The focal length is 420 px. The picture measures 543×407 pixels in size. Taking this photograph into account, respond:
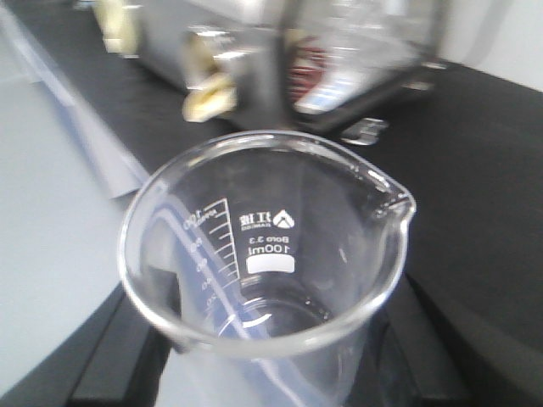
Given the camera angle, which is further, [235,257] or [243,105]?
[243,105]

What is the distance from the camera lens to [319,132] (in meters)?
0.681

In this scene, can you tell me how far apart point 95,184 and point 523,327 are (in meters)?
1.716

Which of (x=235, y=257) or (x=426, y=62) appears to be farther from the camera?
(x=426, y=62)

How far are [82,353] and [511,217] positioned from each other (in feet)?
2.032

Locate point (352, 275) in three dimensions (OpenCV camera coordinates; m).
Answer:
(0.022, 0.023, 0.115)

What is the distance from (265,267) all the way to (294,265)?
1.1 cm

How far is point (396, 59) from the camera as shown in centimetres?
77.2

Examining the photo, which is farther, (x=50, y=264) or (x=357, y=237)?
(x=50, y=264)

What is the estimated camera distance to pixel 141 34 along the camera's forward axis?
879mm

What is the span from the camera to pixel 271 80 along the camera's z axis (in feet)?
1.950

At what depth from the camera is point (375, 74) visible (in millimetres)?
747

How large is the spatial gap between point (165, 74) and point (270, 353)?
86.7 cm

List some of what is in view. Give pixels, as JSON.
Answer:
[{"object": "small clear glass beaker", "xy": [266, 247]}]

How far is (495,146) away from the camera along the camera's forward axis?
0.705 metres

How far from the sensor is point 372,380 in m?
0.342

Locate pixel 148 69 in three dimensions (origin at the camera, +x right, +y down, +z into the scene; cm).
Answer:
(-29.6, -29.3, 101.2)

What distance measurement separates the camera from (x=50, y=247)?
1.541 metres
